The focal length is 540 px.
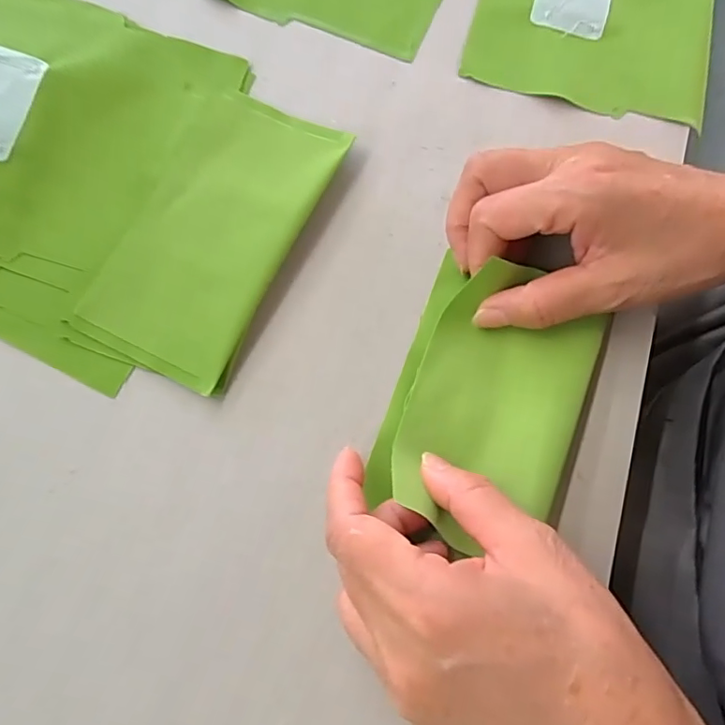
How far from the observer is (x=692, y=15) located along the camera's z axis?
30.9 centimetres

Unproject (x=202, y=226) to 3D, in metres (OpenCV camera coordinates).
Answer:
(-0.080, -0.068, 0.269)

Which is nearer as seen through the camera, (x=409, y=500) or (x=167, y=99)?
(x=409, y=500)

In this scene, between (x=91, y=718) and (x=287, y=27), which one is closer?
(x=91, y=718)

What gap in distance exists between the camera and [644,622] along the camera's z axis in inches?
10.77

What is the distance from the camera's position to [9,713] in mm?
231

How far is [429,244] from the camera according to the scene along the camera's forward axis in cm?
28.0

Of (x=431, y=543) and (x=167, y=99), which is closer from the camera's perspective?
(x=431, y=543)

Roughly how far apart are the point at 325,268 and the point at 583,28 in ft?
0.670

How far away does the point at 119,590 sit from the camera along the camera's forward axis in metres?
0.244

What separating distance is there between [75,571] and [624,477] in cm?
26.3

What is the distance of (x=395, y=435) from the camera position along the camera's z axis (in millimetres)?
251

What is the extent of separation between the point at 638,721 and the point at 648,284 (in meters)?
0.161

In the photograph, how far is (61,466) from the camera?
26.9cm

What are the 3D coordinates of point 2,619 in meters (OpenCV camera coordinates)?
(-0.168, 0.120, 0.250)

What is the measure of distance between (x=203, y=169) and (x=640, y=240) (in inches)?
8.31

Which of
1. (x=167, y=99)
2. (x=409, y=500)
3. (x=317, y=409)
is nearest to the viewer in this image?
(x=409, y=500)

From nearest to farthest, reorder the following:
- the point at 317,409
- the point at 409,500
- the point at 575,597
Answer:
the point at 575,597
the point at 409,500
the point at 317,409

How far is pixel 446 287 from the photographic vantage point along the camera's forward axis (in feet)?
0.889

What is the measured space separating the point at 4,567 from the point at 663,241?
0.335m

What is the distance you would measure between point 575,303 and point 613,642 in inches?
5.22

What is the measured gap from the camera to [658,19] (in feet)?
1.015

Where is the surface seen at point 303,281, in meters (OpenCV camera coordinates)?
(-0.030, -0.041, 0.273)
